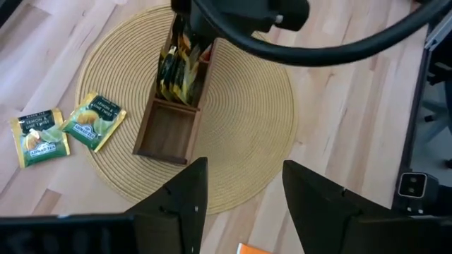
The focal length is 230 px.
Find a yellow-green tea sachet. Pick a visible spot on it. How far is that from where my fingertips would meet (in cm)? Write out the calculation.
Where the fingertips would meet: pixel (249, 169), depth ≈ 11.0 cm
Yellow-green tea sachet: pixel (92, 123), depth ≈ 34.6 cm
Ahead = object depth - fingertip depth = 34.6 - 11.0 = 23.6 cm
Right of the fingertips ≈ -21.7 cm
Down from the fingertips ≈ -2.7 cm
Distance = √(ahead² + right² + down²) = √(23.6² + (-21.7)² + (-2.7)²) = 32.2 cm
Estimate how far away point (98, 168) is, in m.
0.341
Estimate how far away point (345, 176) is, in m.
0.407
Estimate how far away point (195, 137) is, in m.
0.350
